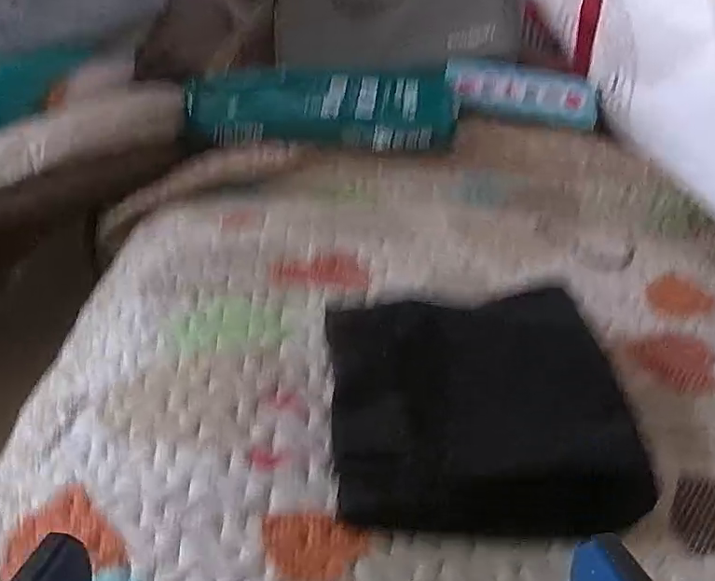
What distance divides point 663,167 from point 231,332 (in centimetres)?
56.5

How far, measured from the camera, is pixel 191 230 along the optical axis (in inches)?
22.14

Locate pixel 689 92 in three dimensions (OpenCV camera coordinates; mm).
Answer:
(384, -242, 561)

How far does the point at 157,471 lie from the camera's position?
309 mm

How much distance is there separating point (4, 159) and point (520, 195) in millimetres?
618

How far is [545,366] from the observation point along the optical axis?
35.0 cm

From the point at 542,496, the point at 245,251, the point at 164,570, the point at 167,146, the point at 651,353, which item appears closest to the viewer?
the point at 164,570

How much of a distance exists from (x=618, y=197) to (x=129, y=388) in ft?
1.984

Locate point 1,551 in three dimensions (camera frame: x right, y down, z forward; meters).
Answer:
(-0.205, 0.144, 0.257)

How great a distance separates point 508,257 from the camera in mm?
558

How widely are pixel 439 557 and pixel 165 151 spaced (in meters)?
0.559

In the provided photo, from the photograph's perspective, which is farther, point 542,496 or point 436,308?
point 436,308

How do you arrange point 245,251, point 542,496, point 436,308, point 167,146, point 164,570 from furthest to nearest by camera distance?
point 167,146
point 245,251
point 436,308
point 542,496
point 164,570

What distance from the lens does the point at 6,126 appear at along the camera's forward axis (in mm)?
608

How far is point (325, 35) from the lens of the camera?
848 mm

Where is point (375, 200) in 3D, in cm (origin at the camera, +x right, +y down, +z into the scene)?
(2.0, -10.2, 64.8)

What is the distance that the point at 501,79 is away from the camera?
0.722 meters

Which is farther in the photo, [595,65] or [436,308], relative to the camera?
[595,65]

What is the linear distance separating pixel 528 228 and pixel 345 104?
257mm

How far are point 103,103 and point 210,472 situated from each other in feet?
1.651

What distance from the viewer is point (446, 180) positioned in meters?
0.676

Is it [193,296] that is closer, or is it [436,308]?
[436,308]

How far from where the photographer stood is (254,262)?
1.678 feet
